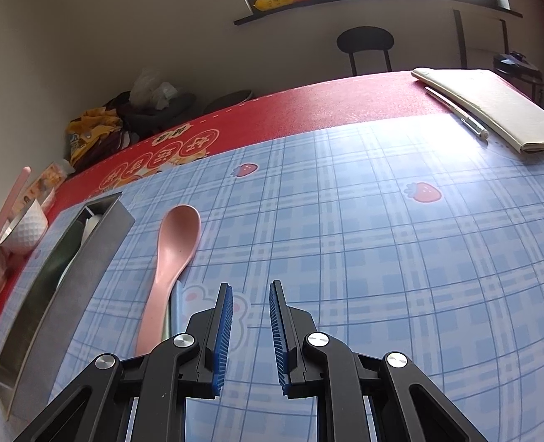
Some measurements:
Camera-wise, pixel x=216, y=103 or pixel x=408, y=310, which is closer?
Answer: Pixel x=408, y=310.
Depth to pixel x=204, y=179, please. In centimetres, please.
Answer: 28.9 centimeters.
Which of these two is further from the camera: pixel x=371, y=227, pixel x=261, y=322?
Answer: Pixel x=371, y=227.
What is the distance between the camera and pixel x=326, y=239 (centimetres)?
Answer: 17.4 centimeters.
Quick one: depth of pixel x=139, y=307 (centimetres)?
Answer: 18.1 centimeters.
Determine the distance from pixel x=139, y=307 to pixel x=216, y=103. In centimetres, please.
Answer: 108.0 centimeters.
